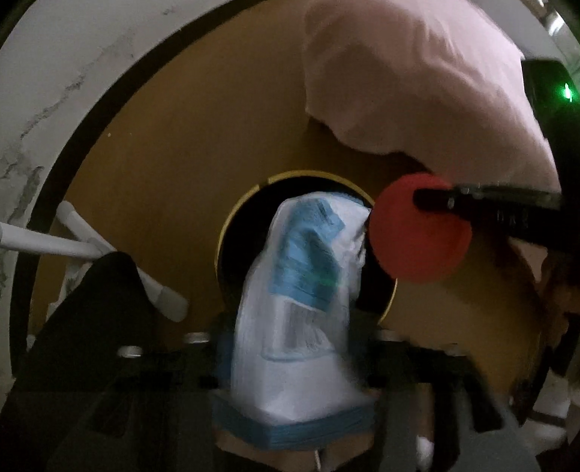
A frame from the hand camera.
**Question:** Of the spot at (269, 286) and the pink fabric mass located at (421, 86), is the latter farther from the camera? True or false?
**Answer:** true

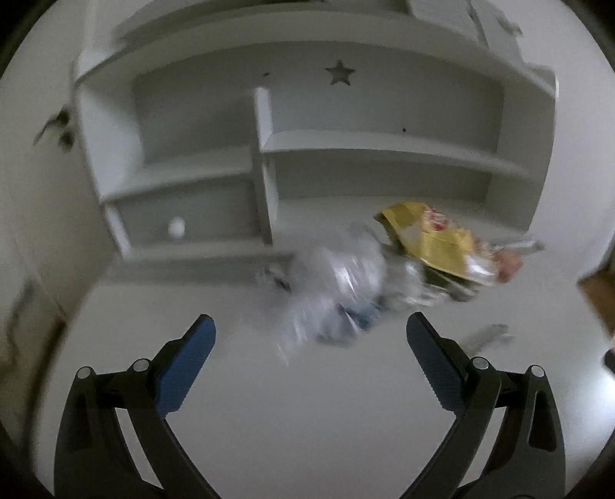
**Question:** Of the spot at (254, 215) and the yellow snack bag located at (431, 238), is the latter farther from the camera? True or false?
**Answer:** false

